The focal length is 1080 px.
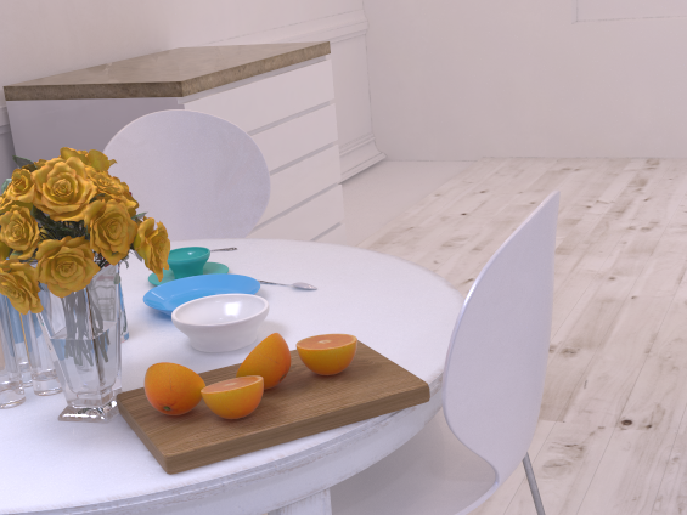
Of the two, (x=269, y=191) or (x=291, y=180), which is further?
(x=291, y=180)

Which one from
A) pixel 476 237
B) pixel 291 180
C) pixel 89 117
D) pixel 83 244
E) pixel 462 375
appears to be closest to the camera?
pixel 83 244

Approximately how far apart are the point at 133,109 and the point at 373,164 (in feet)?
9.99

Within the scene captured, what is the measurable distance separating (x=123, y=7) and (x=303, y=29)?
58.2 inches

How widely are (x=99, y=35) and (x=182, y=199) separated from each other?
154cm

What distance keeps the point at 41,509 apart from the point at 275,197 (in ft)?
8.52

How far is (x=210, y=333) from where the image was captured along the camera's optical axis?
1556mm

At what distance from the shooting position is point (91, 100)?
3303 millimetres

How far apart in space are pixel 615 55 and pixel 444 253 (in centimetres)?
194

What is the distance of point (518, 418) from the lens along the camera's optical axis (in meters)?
1.48

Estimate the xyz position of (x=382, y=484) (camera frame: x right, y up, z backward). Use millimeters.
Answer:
(57, -333, -1564)

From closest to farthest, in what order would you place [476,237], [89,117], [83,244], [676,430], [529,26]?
[83,244], [676,430], [89,117], [476,237], [529,26]

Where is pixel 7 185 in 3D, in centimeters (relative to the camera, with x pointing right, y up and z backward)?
(-42, 9, -135)

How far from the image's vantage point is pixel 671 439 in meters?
2.56

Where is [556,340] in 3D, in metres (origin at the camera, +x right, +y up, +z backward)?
(0.64, -0.25, -3.25)

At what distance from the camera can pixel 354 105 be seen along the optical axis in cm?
600

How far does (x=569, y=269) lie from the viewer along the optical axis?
3.93 metres

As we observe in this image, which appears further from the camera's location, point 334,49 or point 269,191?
point 334,49

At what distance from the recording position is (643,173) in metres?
5.33

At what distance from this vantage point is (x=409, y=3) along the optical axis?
5.95 meters

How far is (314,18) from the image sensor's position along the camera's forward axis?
5.51m

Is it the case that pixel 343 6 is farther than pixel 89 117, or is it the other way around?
pixel 343 6

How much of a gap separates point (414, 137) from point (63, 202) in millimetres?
4976
